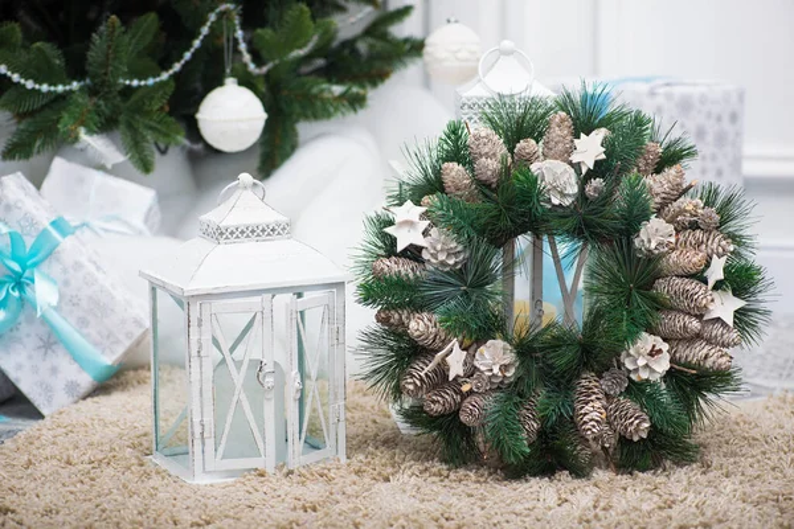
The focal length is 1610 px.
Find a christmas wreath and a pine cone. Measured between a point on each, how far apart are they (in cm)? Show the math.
Christmas wreath: at (622, 265), depth ≈ 149.4 cm
Pine cone: at (589, 406), depth ≈ 147.0 cm
Offset across the image ≈ 13.3 cm
Depth offset = 149.4 − 147.0 = 2.4 cm
Total distance = √(offset across the image² + depth offset²) = √(13.3² + 2.4²) = 13.5 cm
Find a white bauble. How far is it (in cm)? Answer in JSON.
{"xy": [230, 117], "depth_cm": 206.9}
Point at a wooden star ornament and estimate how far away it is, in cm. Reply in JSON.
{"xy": [408, 225], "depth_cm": 150.8}
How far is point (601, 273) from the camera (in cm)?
150.7
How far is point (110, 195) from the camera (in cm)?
211.0
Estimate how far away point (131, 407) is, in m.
1.778
